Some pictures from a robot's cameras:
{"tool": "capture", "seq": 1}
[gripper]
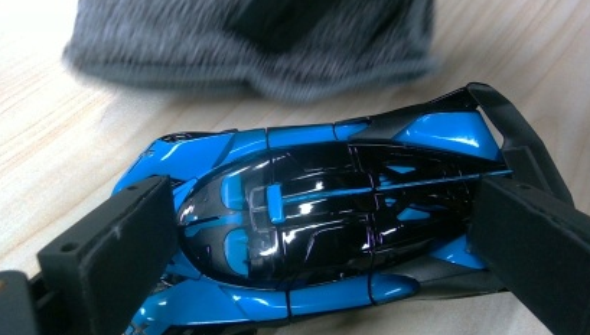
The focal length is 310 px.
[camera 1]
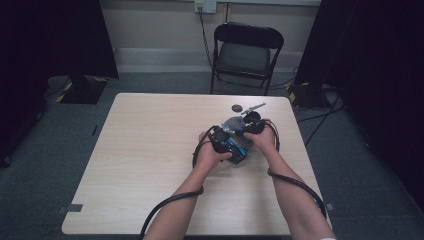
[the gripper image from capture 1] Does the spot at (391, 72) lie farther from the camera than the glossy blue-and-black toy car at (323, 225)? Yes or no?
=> Yes.
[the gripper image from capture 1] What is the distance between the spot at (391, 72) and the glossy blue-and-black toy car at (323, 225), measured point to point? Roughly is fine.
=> 8 cm.
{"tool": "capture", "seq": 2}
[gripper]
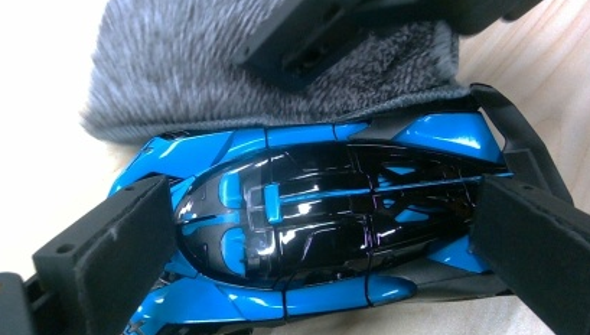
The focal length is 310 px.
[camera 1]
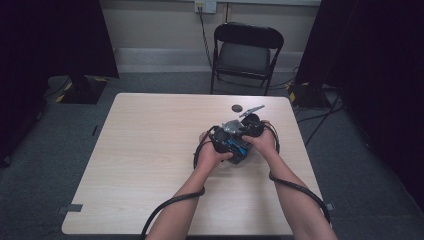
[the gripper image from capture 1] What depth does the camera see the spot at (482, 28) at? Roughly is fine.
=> 17 cm.
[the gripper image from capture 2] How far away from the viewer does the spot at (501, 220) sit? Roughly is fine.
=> 7 cm.
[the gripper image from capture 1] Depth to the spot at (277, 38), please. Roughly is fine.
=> 11 cm.
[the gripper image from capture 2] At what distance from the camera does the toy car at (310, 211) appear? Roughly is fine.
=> 9 cm.
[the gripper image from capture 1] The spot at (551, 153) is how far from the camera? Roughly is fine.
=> 14 cm.
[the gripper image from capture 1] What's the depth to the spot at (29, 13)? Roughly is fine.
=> 17 cm.
